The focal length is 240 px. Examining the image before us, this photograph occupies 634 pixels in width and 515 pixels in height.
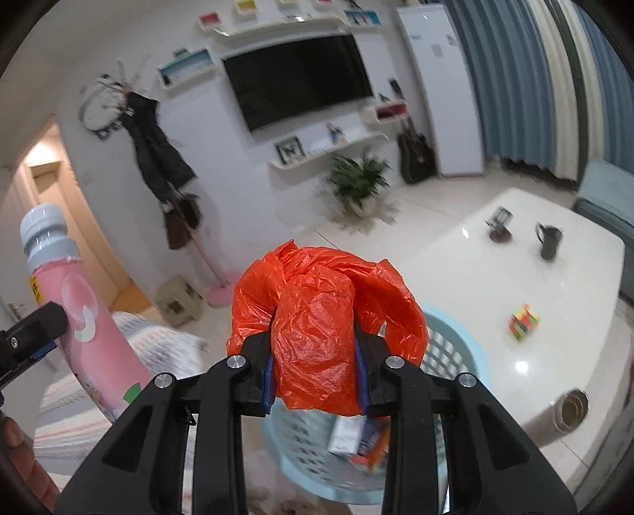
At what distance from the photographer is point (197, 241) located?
57.29 inches

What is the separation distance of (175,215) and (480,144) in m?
2.481

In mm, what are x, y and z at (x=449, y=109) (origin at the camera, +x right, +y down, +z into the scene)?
(1160, -1289, 1612)

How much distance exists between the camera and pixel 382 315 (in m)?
0.123

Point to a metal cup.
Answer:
[571,408]

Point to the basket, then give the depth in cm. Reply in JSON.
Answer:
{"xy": [447, 337], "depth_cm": 25.7}

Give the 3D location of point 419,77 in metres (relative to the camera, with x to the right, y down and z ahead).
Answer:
(0.902, -1.583, 1.578)

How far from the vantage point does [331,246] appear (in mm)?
1724

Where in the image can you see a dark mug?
(548, 239)

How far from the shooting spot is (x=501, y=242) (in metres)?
0.659

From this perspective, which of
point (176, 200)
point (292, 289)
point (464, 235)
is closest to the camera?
point (292, 289)

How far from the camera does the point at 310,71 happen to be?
4.644 ft

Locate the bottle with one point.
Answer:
[85,317]

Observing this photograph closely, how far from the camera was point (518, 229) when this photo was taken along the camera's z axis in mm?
667

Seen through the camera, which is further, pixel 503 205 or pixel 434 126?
pixel 434 126

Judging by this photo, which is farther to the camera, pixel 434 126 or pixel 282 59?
pixel 434 126

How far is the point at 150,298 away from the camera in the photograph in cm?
168.7

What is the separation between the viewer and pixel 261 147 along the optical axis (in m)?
1.601

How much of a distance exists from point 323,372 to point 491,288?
2.204ft

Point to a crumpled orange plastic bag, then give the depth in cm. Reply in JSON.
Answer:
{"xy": [321, 317], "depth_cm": 9.4}

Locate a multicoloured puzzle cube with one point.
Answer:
(524,320)

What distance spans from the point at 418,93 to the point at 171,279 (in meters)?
2.770

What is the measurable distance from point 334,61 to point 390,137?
855 mm
